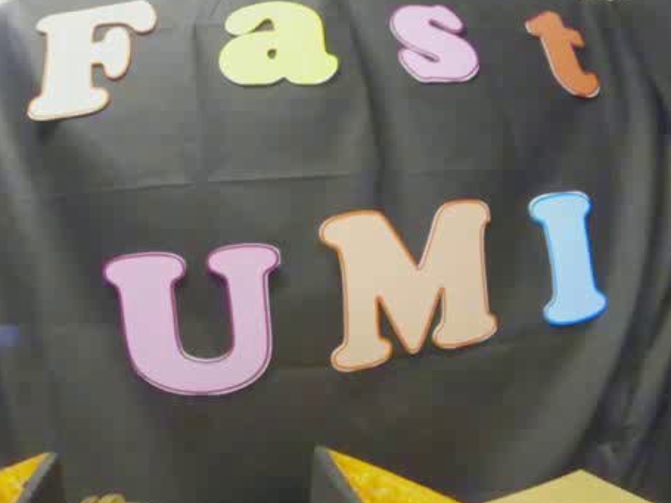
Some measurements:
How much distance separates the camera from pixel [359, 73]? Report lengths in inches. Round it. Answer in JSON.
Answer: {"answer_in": 39}
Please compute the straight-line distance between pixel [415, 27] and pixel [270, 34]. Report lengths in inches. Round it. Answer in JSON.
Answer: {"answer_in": 14}
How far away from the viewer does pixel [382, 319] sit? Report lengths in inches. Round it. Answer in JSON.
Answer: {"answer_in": 35}
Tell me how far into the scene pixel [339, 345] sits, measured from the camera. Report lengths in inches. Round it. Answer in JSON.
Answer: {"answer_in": 34}
